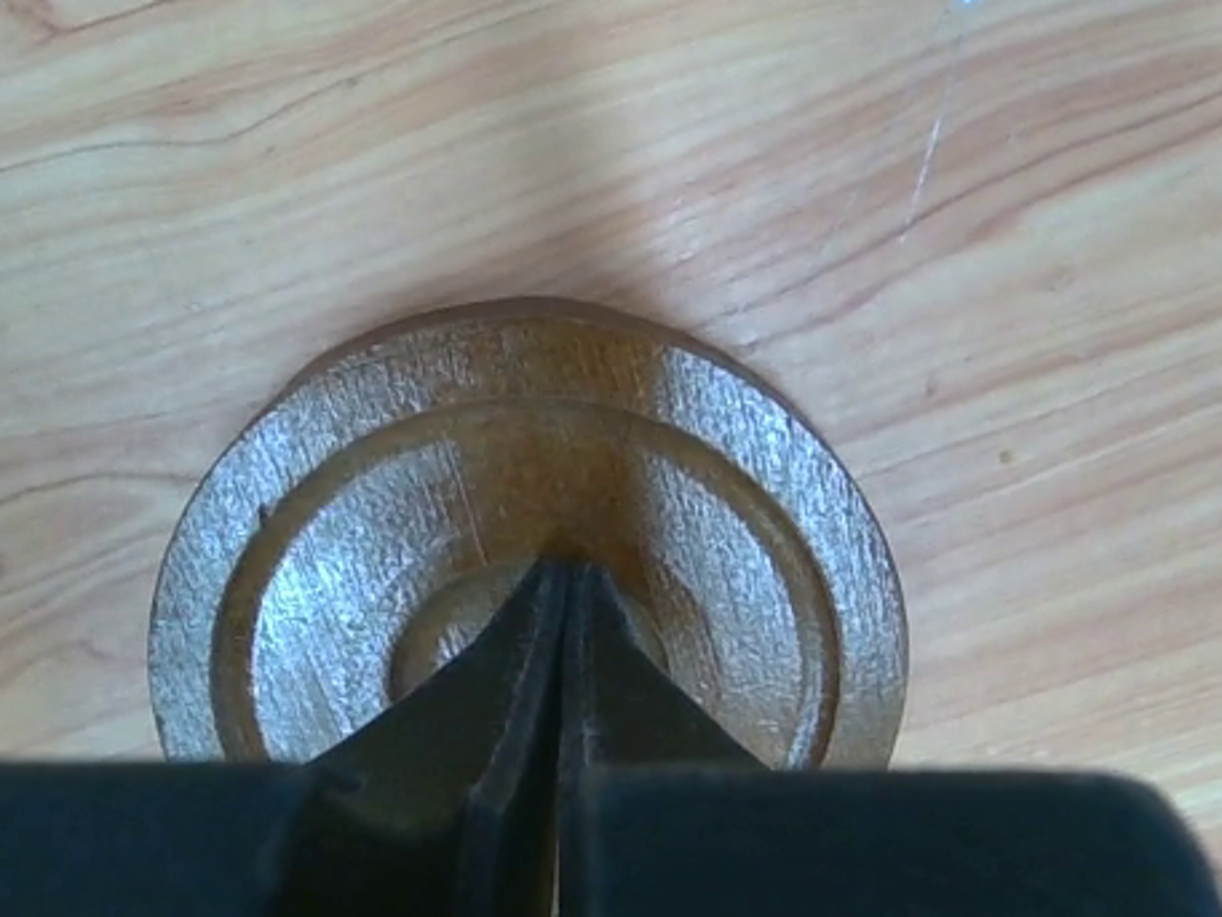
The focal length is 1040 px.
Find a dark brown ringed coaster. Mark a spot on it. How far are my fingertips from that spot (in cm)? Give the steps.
Where the fingertips would meet: pixel (567, 593), depth ≈ 14.9 cm
Dark brown ringed coaster: pixel (469, 442), depth ≈ 14.2 cm
Forward = object depth − fingertip depth = 14.2 − 14.9 = -0.7 cm
Right of the fingertips ≈ -1.3 cm
Down from the fingertips ≈ -2.1 cm
Distance = √(forward² + right² + down²) = √((-0.7)² + (-1.3)² + (-2.1)²) = 2.6 cm
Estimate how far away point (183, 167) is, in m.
0.135
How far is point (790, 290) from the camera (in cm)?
14.4
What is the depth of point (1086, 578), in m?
0.160
